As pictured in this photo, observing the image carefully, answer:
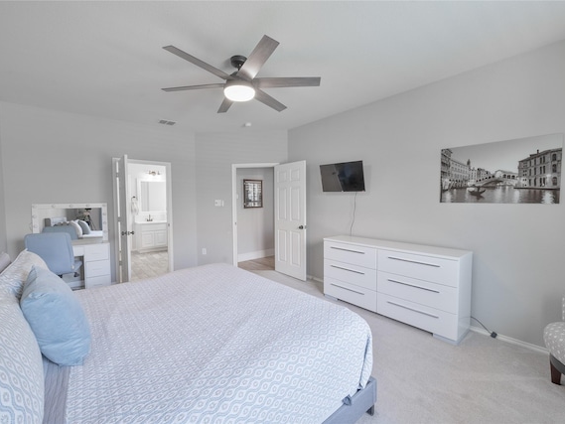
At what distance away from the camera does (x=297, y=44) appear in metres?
2.08

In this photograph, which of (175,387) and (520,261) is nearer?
(175,387)

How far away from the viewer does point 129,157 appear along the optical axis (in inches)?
157

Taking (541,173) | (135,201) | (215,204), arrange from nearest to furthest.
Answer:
1. (541,173)
2. (215,204)
3. (135,201)

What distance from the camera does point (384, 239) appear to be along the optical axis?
3417 millimetres

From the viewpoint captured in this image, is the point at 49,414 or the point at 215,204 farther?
the point at 215,204

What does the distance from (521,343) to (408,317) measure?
0.91 m

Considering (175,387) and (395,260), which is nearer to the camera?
(175,387)

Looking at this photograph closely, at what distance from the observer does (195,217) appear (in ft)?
15.6

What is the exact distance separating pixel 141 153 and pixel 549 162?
4890mm

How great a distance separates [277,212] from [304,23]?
3149 mm

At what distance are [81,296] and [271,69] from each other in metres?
2.47

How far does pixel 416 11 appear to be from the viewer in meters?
1.79

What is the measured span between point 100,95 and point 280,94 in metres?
2.10

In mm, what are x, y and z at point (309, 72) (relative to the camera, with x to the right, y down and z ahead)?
(253, -1350, 2559)

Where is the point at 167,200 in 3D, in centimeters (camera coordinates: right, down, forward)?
(-199, -20, 440)

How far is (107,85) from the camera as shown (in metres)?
2.70

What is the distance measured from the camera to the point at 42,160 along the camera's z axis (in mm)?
3342

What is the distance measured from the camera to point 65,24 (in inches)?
68.7

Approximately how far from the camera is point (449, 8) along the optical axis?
5.86 feet

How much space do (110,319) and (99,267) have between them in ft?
7.98

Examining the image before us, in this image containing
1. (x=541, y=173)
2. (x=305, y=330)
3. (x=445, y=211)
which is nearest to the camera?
(x=305, y=330)

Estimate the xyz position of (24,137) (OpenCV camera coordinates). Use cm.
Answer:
(-335, -96, 321)
